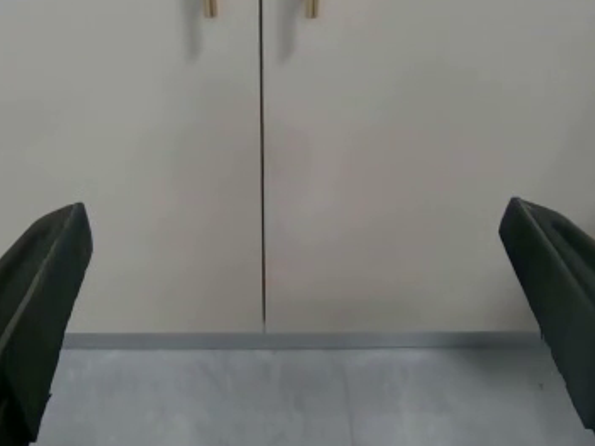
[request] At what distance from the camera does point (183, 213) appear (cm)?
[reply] 62.4 centimetres
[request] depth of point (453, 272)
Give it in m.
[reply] 0.708 metres
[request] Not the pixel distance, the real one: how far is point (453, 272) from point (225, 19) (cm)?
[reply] 42.0 centimetres
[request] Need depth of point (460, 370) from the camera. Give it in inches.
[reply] 34.1 inches
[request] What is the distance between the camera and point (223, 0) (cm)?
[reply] 46.6 centimetres
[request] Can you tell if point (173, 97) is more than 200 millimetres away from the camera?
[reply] yes
